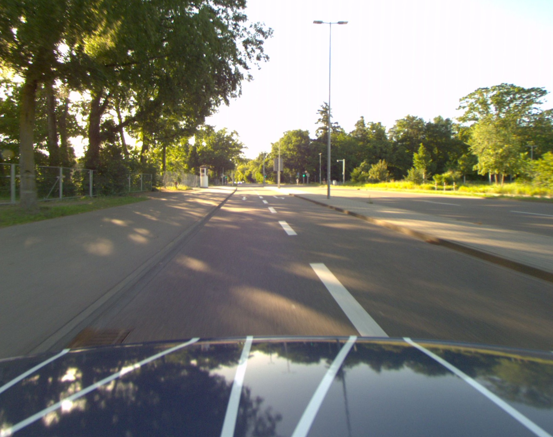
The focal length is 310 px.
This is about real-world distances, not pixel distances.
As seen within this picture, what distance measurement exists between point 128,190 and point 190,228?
1966 centimetres

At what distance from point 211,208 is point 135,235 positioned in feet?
27.1

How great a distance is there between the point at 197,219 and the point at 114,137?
12.4 metres

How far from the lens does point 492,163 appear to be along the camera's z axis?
2872 centimetres

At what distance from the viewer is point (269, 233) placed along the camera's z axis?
9486mm

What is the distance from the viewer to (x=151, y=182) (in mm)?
33360

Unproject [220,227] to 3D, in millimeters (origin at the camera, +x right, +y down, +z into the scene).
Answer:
(-2128, 314, 11198)

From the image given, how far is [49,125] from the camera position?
19418 mm

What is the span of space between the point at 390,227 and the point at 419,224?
0.95m

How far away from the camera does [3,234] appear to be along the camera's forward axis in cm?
771

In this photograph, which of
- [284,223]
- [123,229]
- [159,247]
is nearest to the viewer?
[159,247]

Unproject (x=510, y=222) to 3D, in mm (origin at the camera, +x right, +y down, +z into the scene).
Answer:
(7581, 44, 10908)

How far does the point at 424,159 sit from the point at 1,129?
45.7m

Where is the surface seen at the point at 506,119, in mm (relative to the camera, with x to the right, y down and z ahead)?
(51428, -22717, 72053)

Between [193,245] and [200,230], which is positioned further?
[200,230]

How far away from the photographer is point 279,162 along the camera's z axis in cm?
5153

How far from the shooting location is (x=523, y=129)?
70.0 meters

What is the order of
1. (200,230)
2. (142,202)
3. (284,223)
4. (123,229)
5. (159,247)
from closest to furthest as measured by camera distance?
1. (159,247)
2. (123,229)
3. (200,230)
4. (284,223)
5. (142,202)

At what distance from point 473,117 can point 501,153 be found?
6174 centimetres

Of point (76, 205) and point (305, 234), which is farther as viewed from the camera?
point (76, 205)

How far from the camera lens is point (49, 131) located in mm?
19025

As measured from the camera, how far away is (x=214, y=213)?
15.8 meters
